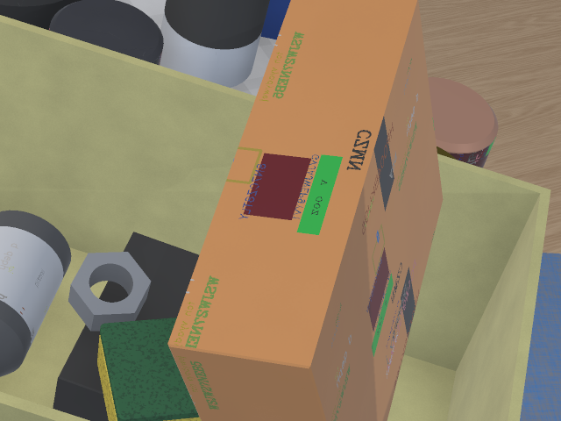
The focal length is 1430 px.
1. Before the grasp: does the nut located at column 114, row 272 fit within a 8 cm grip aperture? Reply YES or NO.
YES
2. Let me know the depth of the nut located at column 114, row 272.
80.5 cm
